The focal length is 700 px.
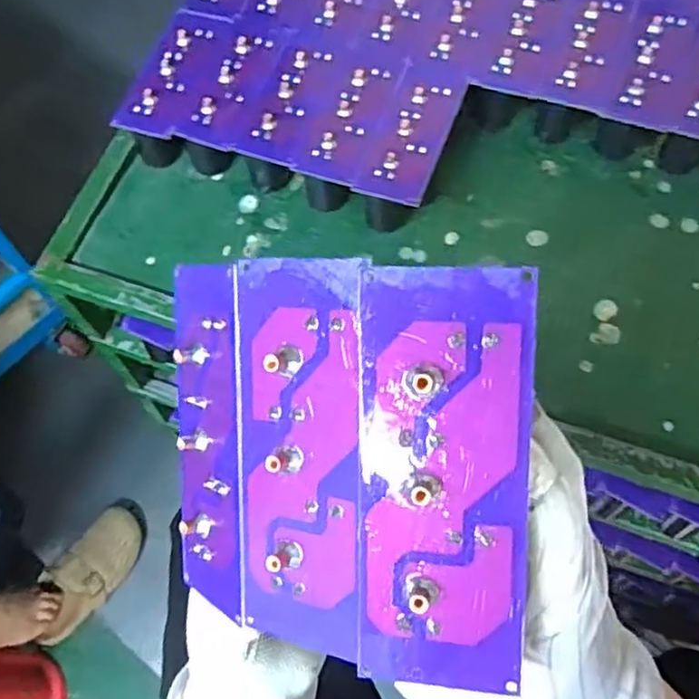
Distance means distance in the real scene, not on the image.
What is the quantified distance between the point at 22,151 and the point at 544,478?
7.463ft

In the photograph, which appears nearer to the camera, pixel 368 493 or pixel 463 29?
pixel 368 493

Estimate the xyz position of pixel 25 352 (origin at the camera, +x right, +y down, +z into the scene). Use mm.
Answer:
(-574, 8, 1229)

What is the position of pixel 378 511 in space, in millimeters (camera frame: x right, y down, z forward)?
(9, 54, 228)

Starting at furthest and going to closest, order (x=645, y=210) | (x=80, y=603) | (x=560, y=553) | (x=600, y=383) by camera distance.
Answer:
(x=80, y=603)
(x=645, y=210)
(x=600, y=383)
(x=560, y=553)

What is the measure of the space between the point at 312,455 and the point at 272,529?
0.035m

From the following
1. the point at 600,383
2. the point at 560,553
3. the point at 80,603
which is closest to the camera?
the point at 560,553

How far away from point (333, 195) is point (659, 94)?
277mm

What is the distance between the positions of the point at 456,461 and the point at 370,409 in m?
0.032

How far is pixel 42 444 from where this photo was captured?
1.264m

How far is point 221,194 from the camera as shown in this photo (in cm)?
62.0

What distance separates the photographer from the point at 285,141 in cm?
57.3

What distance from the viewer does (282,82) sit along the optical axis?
1.967 feet

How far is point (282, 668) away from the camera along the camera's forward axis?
304 millimetres

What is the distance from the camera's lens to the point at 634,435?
511 millimetres

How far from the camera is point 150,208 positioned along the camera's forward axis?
24.20 inches

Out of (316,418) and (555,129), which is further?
(555,129)

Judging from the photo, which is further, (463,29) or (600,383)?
(463,29)

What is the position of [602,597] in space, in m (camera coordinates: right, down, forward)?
(0.091, 0.090, 0.250)

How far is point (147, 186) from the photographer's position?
0.624m

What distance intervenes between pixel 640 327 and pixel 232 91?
0.384m

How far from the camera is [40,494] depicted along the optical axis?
4.144 feet

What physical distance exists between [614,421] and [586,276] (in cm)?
12.6
